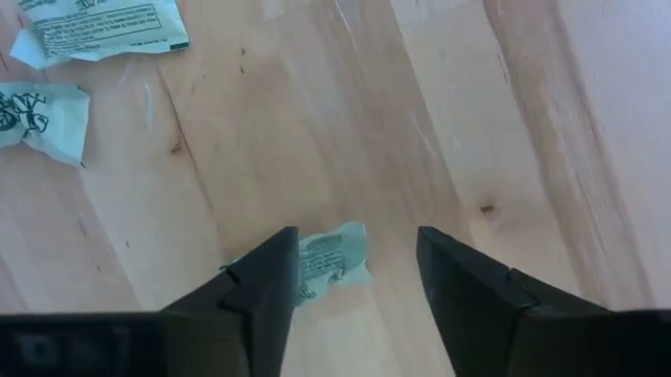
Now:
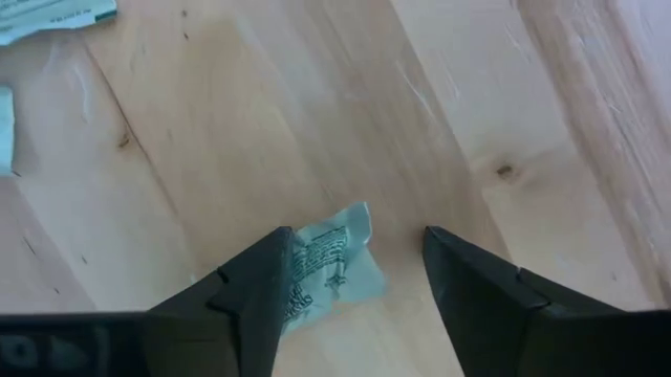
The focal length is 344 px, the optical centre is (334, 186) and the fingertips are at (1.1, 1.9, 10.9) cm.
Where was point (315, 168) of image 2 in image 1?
[334, 187]
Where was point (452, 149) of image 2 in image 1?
[447, 184]
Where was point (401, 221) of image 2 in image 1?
[399, 239]
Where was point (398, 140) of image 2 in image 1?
[405, 173]
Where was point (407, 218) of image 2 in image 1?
[404, 236]
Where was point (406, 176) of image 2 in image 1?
[407, 202]
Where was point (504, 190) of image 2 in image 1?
[486, 224]
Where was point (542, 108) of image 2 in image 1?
[522, 163]
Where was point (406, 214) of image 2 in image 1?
[404, 233]
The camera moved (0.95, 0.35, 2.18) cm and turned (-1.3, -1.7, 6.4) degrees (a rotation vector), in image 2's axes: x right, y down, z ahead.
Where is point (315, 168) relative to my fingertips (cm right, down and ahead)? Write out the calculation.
Same point in image 1: (334, 187)
Lens distortion: small
With the camera's turn undone = (334, 187) rotated by (1.3, 1.7, -6.4) degrees = (344, 179)
Parallax in x = 344 - 315 = 29 px
Pixels from centre = 344 - 334 = 10 px
Depth = (focal length * move right - pixels from centre * move ahead) / parallax = (344 * 0.95 - 10 * 2.18) / 29 = (326.8 - 21.8) / 29 = 305 / 29 = 10.5 cm
Right of the camera = (x - centre x) * depth / focal length = (315 - 334) * 10.5 / 344 = -0.6 cm
Down from the camera = (y - centre y) * depth / focal length = (168 - 186) * 10.5 / 344 = -0.5 cm
Offset = (right, down, depth) - fingertips = (-0.6, -0.5, 10.5) - (1.1, 1.9, 10.9) = (-1.7, -2.4, -0.4) cm
Is that point where the fingertips would close? no
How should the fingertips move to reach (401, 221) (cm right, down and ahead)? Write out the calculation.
Same point in image 1: (399, 239)
Lens distortion: small
With the camera's turn undone = (399, 239) rotated by (1.3, 1.7, -6.4) degrees = (415, 223)
Parallax in x = 415 - 401 = 14 px
Pixels from centre = 415 - 334 = 81 px
Depth = (focal length * move right - pixels from centre * move ahead) / parallax = (344 * 0.95 - 81 * 2.18) / 14 = (326.8 - 176.58) / 14 = 150.22 / 14 = 10.7 cm
Right of the camera = (x - centre x) * depth / focal length = (401 - 334) * 10.7 / 344 = 2.1 cm
Down from the camera = (y - centre y) * depth / focal length = (221 - 186) * 10.7 / 344 = 1.1 cm
Offset = (right, down, depth) - fingertips = (2.1, 1.1, 10.7) - (1.1, 1.9, 10.9) = (1.0, -0.8, -0.2) cm
Is that point where the fingertips would close? yes
